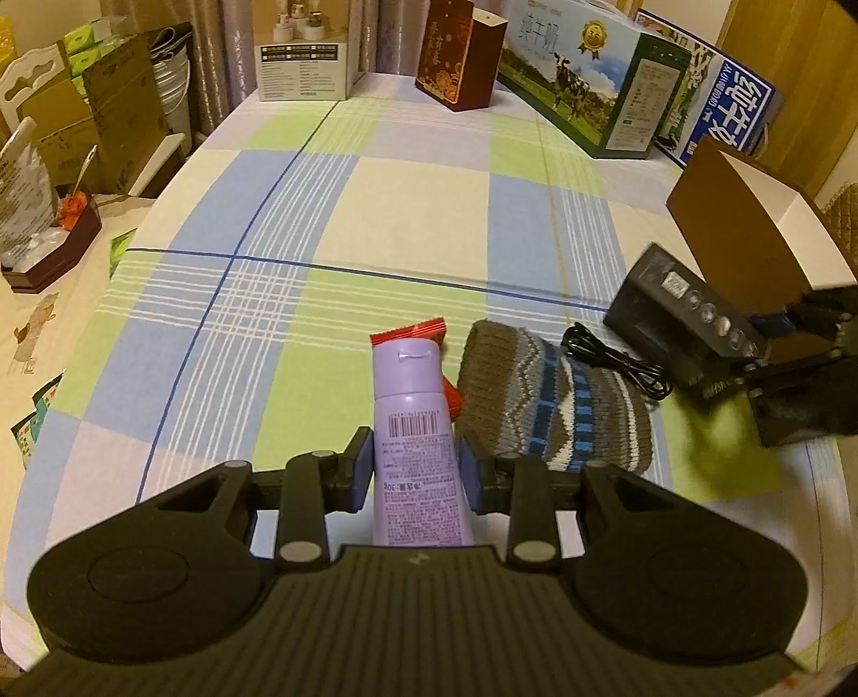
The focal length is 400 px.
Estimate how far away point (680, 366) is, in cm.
25.5
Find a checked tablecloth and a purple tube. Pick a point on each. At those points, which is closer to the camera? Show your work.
Checked tablecloth: at (376, 225), depth ~ 35.2 cm
Purple tube: at (413, 424), depth ~ 14.2 cm
Depths: 14.2 < 35.2
Closer: purple tube
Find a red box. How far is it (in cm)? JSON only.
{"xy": [456, 59], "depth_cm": 43.7}
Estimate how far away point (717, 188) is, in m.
0.33
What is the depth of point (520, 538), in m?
0.07
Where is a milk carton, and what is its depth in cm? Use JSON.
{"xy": [585, 86], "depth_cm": 43.0}
